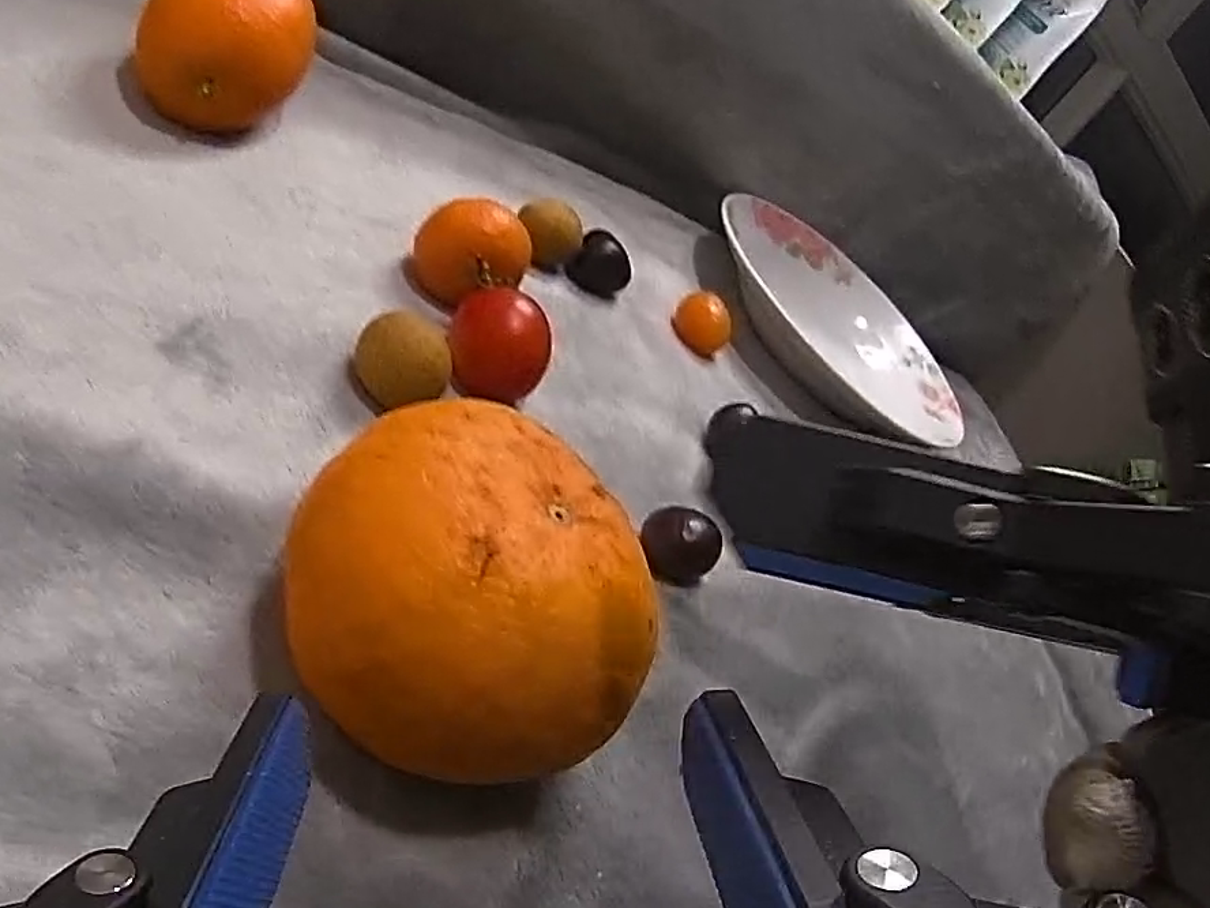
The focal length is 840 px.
Is the list [the big orange at (468, 593), the dark fruit at (680, 537)] already sorted by image x from smallest to largest, with x growing rightward?
yes
If every pixel's y were replaced by height minus y, which side would the plate at (840, 334) land on, left or right?
right
In a mirrored, selfie-style preview of this shot, which way from the big orange at (468, 593) is the tiny orange fruit at (226, 26): right or left?
right
Would a person facing the camera see the tiny orange fruit at (226, 26) to the right of the dark fruit at (680, 537)?
yes
Under the convention that brightness falls off with distance from the lens in a depth image, which object shows up more dimly, the big orange at (468, 593) or the dark fruit at (680, 537)?
the dark fruit
If a photographer sorted just the tiny orange fruit at (226, 26) and the big orange at (468, 593) into near and far layers, would the big orange at (468, 593) go in the background or the foreground?
the foreground
